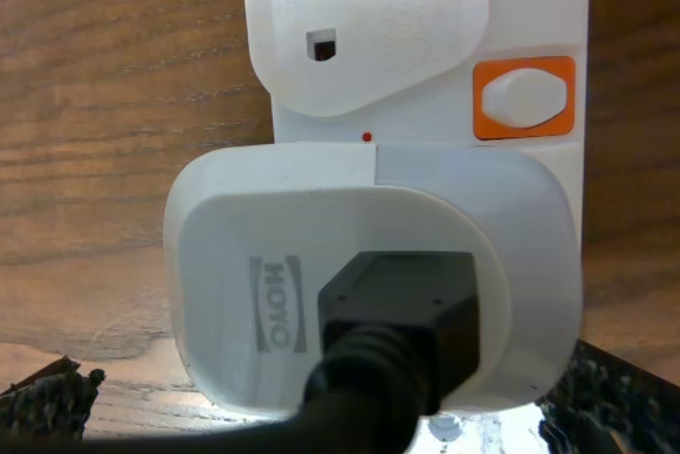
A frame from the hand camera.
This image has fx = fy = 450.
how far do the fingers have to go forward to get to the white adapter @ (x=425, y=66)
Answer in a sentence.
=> Depth-wise, along the approach, the white adapter @ (x=425, y=66) lies in front of the fingers by 2.0 centimetres.
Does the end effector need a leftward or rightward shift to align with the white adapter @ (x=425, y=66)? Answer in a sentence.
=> Relative to my fingers, the white adapter @ (x=425, y=66) is on my right.
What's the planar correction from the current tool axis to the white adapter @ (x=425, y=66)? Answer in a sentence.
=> The sideways and vertical offset from the gripper's axis to the white adapter @ (x=425, y=66) is 2.7 centimetres to the right and 6.3 centimetres up.
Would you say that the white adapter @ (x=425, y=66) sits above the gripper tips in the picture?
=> Yes.
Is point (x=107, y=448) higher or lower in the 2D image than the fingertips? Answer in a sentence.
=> Point (x=107, y=448) is lower in the 2D image.
